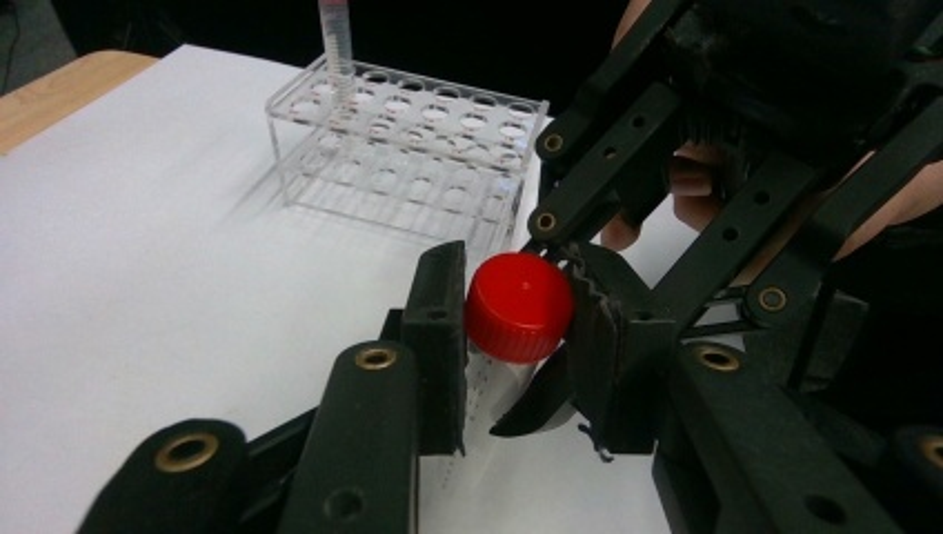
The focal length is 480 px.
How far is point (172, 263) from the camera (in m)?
0.279
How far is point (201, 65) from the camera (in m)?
0.441
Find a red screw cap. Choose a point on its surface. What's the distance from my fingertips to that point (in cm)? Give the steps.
Where the fingertips would meet: pixel (512, 299), depth ≈ 11.4 cm
Red screw cap: pixel (517, 305), depth ≈ 8.8 cm
Ahead = object depth - fingertip depth = 8.8 - 11.4 = -2.6 cm
Right of the fingertips ≈ -0.1 cm
Down from the fingertips ≈ -0.1 cm
Total distance = √(ahead² + right² + down²) = √((-2.6)² + (-0.1)² + (-0.1)²) = 2.6 cm
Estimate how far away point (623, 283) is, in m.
0.082
